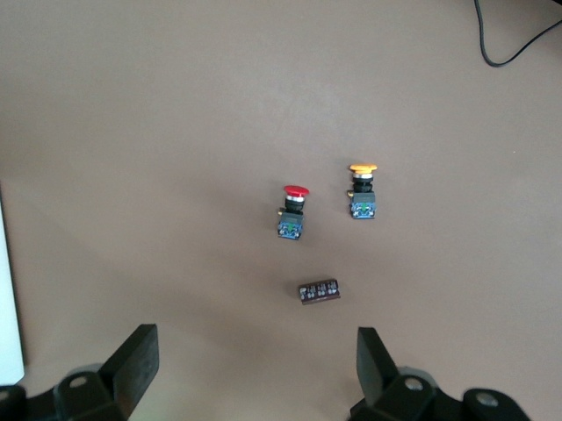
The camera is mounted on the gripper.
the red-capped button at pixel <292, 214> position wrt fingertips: right 0.028 metres, then up 0.016 metres, then forward 0.348 metres
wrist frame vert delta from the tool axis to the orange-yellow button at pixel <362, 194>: up 0.046 metres
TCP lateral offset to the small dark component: right 0.069 metres
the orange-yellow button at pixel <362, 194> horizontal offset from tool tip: right 0.130 metres
